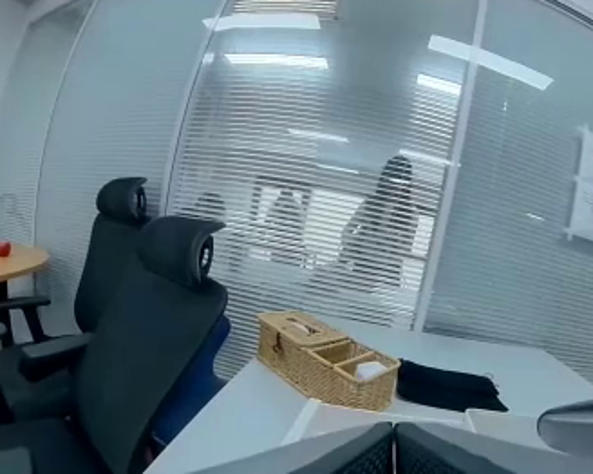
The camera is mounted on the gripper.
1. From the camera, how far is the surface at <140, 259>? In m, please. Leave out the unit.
0.796
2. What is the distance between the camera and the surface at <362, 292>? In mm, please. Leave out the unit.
929
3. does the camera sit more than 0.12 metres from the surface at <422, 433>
No
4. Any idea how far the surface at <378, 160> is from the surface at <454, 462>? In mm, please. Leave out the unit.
962
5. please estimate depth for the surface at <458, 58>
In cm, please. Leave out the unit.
85.6
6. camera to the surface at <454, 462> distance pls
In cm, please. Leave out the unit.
5.3
